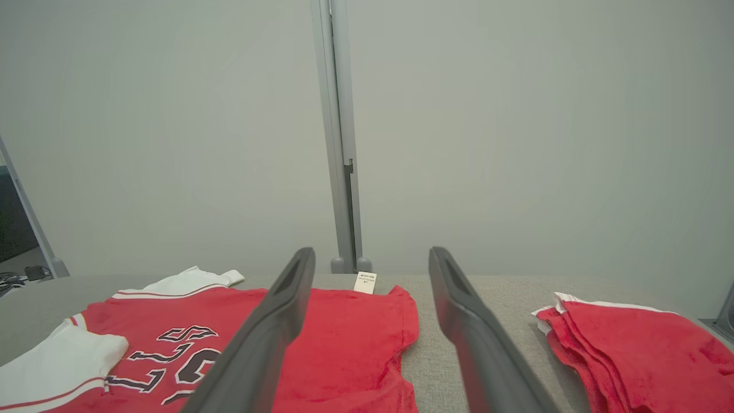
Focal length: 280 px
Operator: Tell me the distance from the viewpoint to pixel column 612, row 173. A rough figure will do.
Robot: 598 millimetres.
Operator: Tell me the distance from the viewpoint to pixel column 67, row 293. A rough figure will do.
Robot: 440 millimetres.
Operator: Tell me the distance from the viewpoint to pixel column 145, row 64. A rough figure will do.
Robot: 646 millimetres.
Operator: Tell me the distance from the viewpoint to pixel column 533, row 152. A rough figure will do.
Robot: 608 millimetres.
